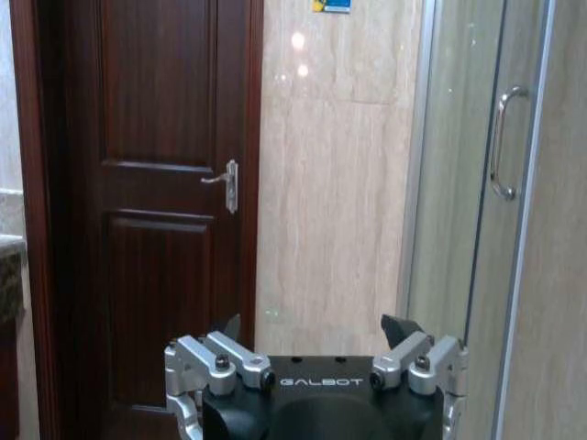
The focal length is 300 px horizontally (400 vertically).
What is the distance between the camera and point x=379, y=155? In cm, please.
99 centimetres
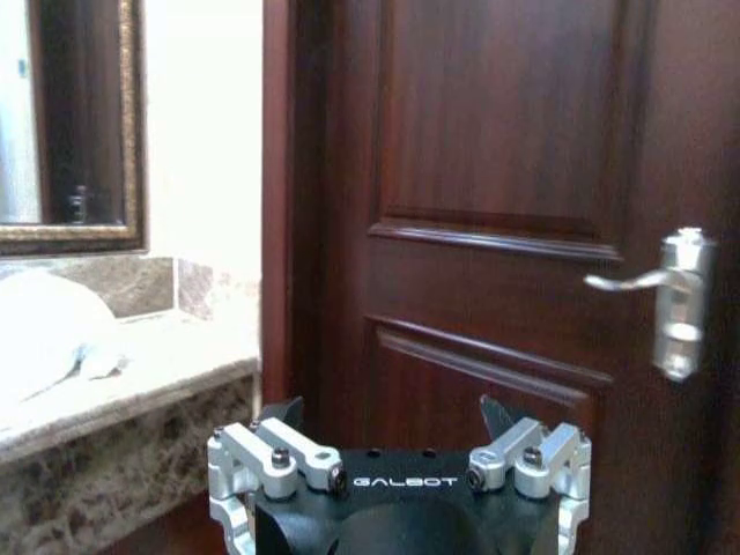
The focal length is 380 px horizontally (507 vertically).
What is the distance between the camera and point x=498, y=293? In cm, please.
62 centimetres
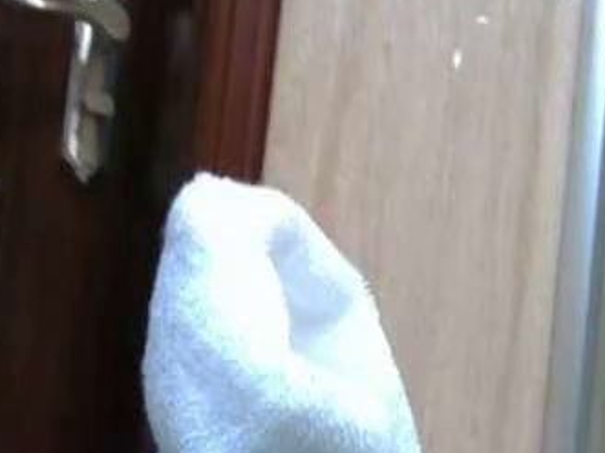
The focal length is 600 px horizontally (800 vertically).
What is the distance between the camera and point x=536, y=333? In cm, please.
80 centimetres
